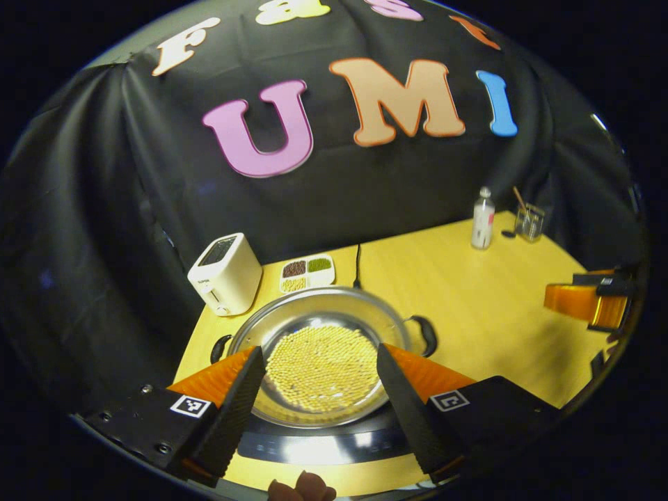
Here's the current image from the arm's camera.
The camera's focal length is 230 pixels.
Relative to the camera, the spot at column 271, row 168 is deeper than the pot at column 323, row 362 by 23.2 cm.
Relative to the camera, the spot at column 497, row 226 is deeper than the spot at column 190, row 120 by 21.8 cm.
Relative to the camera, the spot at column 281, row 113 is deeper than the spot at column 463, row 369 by 16.6 cm.
